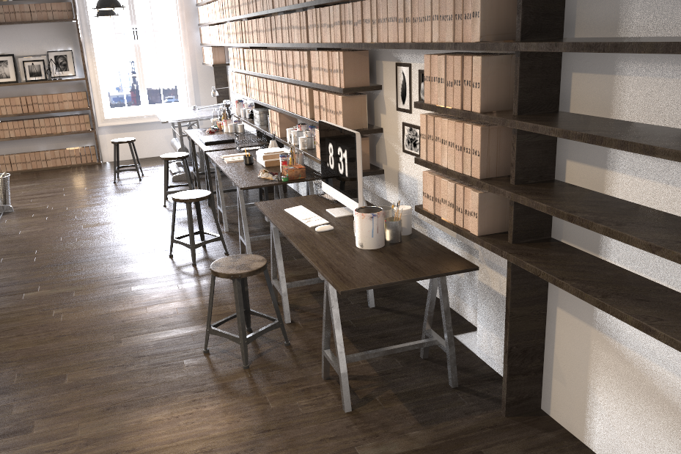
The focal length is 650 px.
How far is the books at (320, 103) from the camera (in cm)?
476.2
